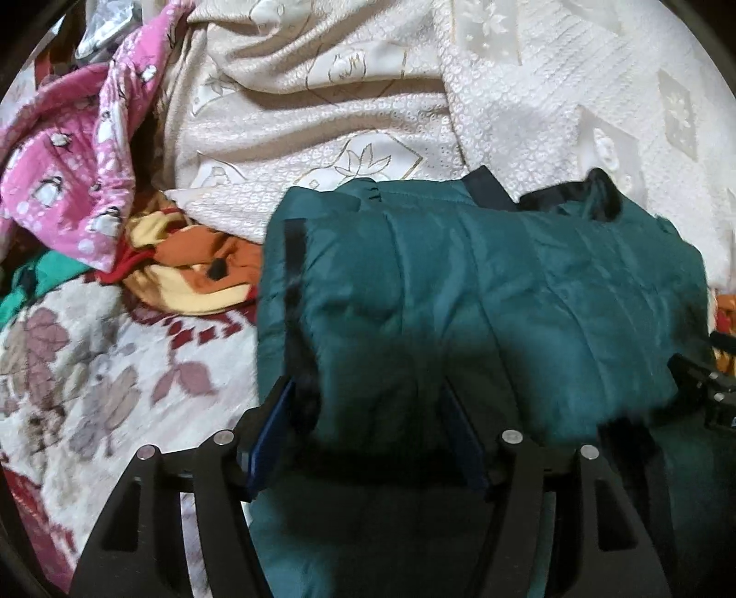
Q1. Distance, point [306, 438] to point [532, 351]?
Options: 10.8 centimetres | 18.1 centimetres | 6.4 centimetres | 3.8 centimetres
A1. 10.8 centimetres

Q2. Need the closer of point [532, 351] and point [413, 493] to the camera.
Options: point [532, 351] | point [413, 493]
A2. point [413, 493]

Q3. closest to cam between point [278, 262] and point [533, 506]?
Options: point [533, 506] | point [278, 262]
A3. point [533, 506]

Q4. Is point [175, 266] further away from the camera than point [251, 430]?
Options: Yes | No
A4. Yes

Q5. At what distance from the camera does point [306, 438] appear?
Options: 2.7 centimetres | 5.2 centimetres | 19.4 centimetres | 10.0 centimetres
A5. 10.0 centimetres

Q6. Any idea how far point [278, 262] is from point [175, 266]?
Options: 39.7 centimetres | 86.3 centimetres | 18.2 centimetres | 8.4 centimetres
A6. 18.2 centimetres

